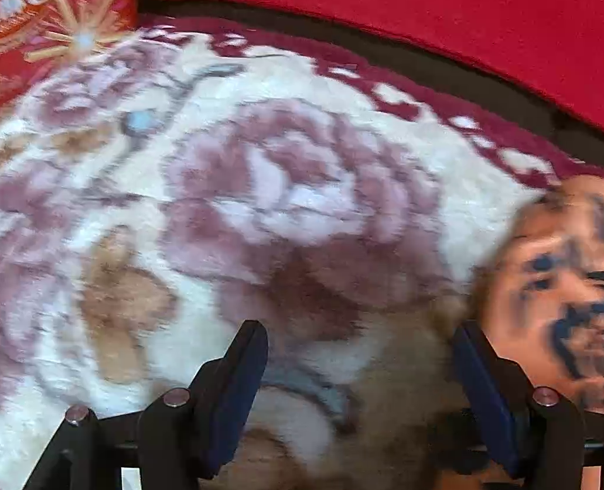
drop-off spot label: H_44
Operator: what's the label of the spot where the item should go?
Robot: the item should go to the spot labelled H_44.
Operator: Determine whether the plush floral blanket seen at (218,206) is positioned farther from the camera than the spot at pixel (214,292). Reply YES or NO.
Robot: YES
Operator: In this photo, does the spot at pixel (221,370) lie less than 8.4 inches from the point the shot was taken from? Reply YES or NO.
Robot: YES
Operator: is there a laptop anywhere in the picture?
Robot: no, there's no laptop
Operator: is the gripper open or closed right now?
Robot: the gripper is open.
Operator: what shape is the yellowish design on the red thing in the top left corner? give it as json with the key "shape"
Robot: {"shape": "starburst"}
